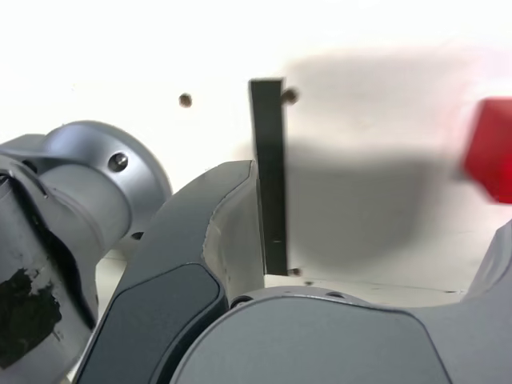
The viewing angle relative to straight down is 32°.
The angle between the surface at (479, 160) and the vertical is 3°.
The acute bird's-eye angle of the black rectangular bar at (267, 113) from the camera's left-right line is 86°.
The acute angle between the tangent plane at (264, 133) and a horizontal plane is 0°.
